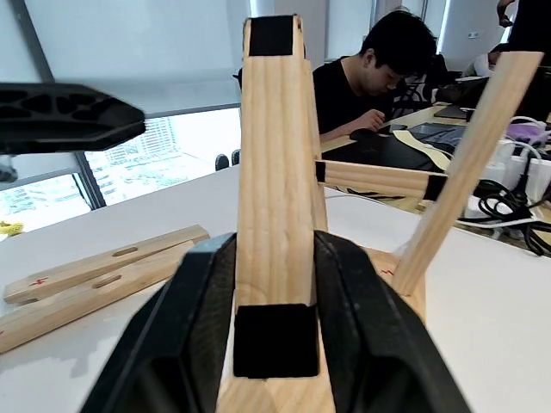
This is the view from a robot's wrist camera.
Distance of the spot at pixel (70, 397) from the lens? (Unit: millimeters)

The camera is 219mm from the spot at pixel (70, 397).

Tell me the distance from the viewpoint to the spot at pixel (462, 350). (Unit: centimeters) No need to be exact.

24cm from the camera.

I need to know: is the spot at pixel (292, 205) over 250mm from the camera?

no

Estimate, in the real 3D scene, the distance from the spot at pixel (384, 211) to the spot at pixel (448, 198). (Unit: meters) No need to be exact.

0.23m or so.

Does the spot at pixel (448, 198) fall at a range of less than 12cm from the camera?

no

